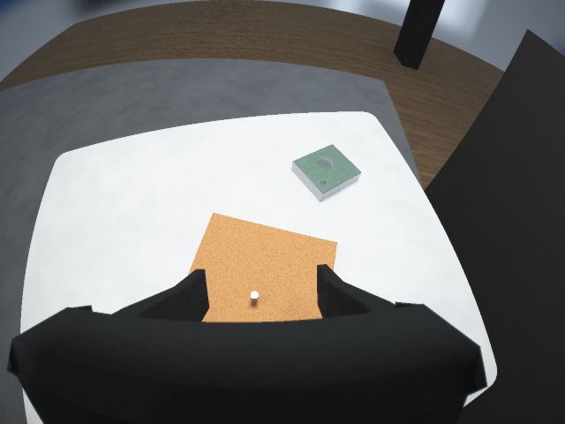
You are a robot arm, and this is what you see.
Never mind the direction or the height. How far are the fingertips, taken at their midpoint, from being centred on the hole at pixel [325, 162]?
Approximately 19.3 centimetres

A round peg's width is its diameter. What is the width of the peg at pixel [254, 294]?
Approximately 0.6 centimetres

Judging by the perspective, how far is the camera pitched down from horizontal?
Approximately 57 degrees

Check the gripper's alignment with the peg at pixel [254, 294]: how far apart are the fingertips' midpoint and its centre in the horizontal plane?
Approximately 1.5 centimetres

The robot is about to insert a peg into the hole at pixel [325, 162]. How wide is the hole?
Approximately 2.0 centimetres

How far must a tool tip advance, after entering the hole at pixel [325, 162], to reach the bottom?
Approximately 0.7 centimetres

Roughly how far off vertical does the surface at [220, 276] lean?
Approximately 90 degrees

